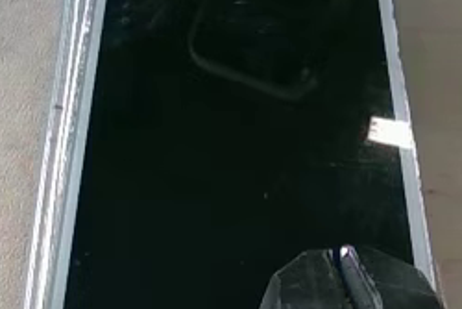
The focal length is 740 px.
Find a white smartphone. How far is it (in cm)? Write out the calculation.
Position in the image: (243, 141)
Edges: (66, 199), (430, 254)
Apparent size = √((430 − 66)² + (254 − 199)²) = 368 px
Physical size ≈ 5.9 cm
Distance from the camera = focal length × physical size ÷ apparent size = 740 × 5.9 ÷ 368 = 11.9 cm
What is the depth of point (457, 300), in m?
0.124
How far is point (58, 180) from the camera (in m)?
0.116
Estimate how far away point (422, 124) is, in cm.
14.6
